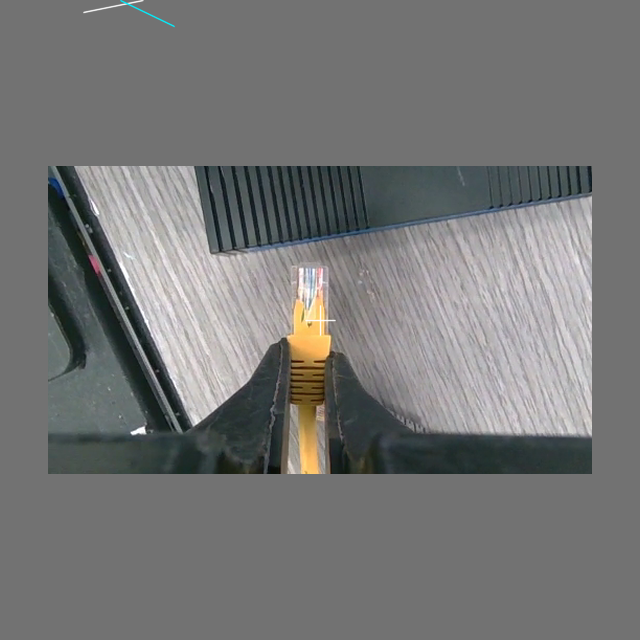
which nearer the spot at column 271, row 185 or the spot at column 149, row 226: spot at column 271, row 185
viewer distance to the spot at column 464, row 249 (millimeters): 166
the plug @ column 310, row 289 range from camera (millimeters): 135
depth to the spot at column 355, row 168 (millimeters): 139
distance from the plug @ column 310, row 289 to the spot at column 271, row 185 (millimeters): 36
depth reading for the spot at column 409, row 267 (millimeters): 168
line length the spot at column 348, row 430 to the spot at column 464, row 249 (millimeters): 108
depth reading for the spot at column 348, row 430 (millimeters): 82
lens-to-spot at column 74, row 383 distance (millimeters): 175
